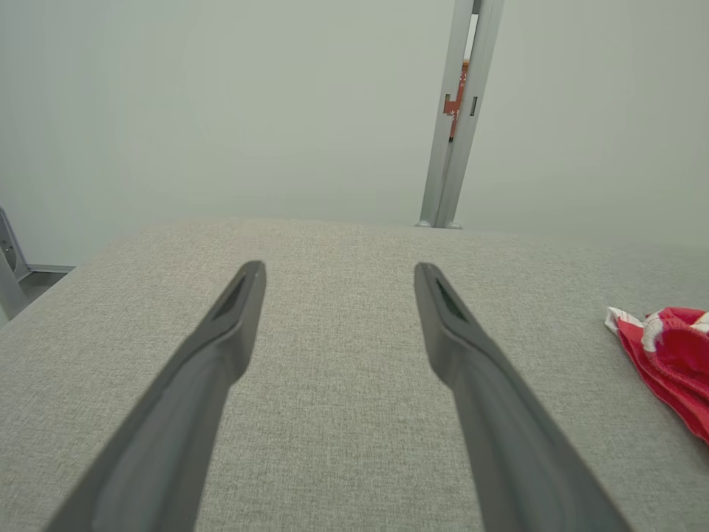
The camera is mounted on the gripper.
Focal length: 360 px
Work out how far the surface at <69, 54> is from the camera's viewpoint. 23.5 in
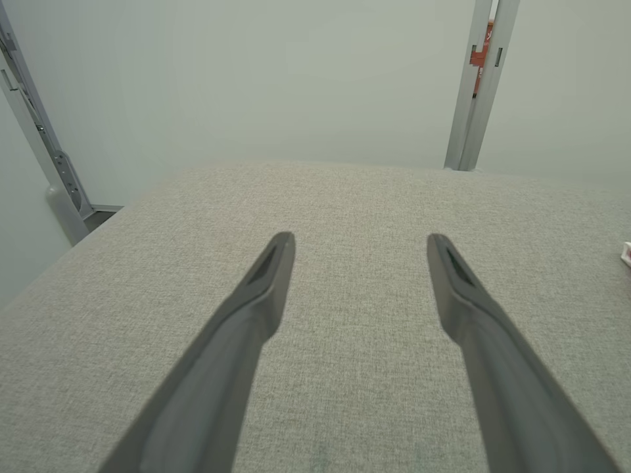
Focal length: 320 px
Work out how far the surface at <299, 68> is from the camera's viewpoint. 25.8 in
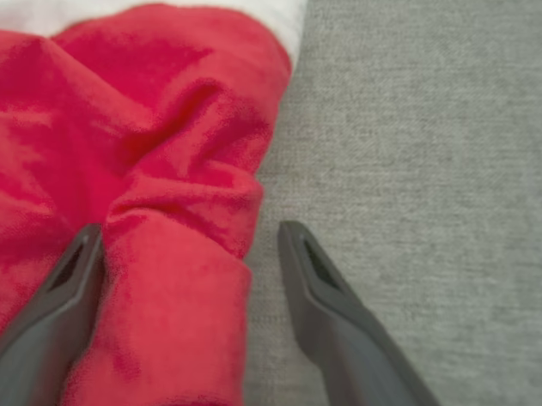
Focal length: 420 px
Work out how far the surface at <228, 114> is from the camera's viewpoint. 3.6 in
